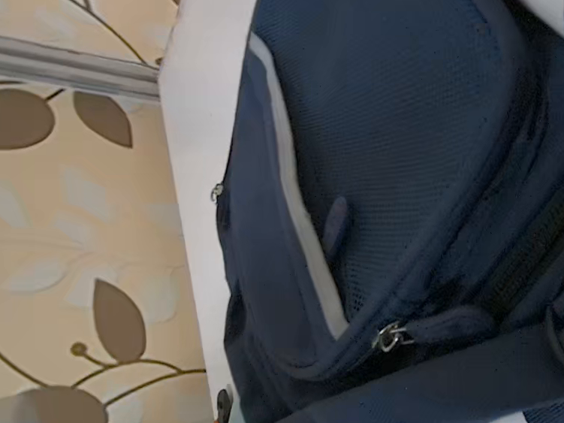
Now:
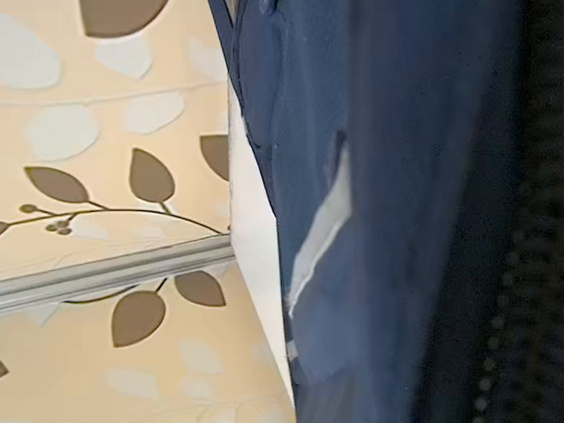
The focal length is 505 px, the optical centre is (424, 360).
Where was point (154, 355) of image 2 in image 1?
[26, 173]
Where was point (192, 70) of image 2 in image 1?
out of view
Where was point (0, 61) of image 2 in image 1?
out of view
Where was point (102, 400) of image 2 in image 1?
out of view
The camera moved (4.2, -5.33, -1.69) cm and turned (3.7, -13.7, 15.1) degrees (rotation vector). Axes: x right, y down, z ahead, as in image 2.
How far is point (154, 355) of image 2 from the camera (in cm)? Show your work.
Match in image 1: (26, 173)
Lens distortion: small, but non-square pixels can throw off triangulation
Depth ≈ 79.7 cm
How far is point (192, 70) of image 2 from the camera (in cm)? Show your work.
Match in image 1: out of view, so can't triangulate
Depth ≈ 57.6 cm
